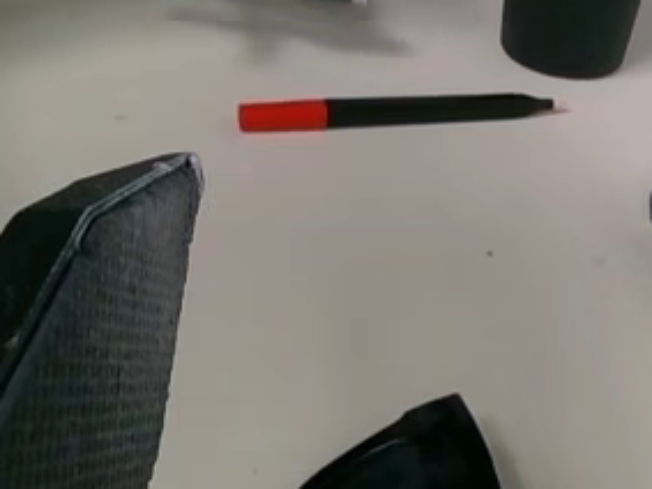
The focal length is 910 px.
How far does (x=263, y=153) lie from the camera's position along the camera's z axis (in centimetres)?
34.4

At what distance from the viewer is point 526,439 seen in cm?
23.8

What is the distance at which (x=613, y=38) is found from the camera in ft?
1.280

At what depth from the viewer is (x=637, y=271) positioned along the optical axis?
29.3 cm

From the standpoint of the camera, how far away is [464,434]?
213 millimetres

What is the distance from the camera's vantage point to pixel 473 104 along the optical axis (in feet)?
1.212

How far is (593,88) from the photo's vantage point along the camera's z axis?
0.394 meters

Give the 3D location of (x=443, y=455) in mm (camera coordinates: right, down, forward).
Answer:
(27, 47, 208)

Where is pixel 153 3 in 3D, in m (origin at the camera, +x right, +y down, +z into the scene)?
(-0.084, -0.118, 0.437)

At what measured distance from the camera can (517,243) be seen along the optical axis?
30.5 cm

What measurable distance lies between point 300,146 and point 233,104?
0.130 ft

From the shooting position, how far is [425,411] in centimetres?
22.0

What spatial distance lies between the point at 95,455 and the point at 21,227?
2.0 cm

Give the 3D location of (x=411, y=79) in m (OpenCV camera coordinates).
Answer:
(0.039, -0.074, 0.397)
